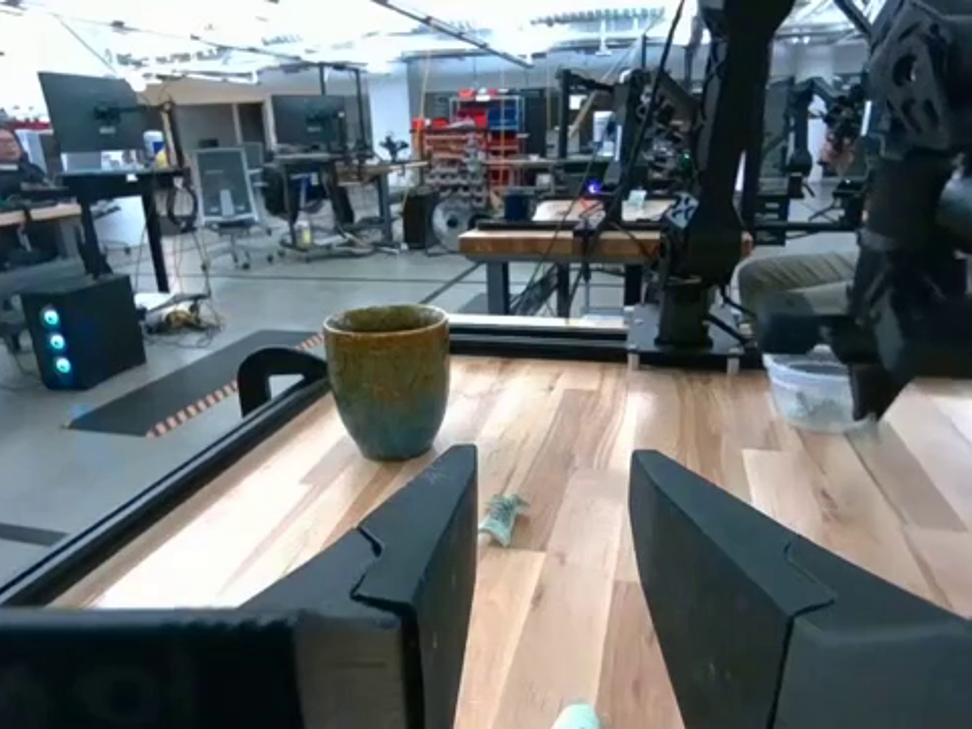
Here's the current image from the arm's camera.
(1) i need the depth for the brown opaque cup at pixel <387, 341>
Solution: 49.7 cm
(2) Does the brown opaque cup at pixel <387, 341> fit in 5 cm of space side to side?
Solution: No
